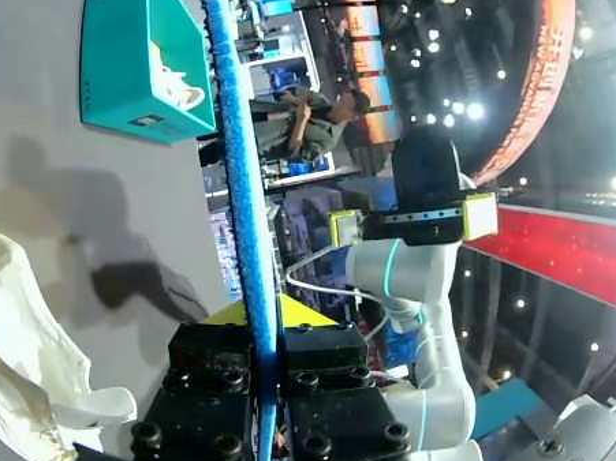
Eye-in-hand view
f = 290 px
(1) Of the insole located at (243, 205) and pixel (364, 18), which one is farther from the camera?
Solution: pixel (364, 18)
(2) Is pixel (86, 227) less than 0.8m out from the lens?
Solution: Yes
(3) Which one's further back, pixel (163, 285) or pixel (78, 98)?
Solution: pixel (163, 285)
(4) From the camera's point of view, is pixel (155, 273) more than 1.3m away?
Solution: No
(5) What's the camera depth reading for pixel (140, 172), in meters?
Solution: 0.515
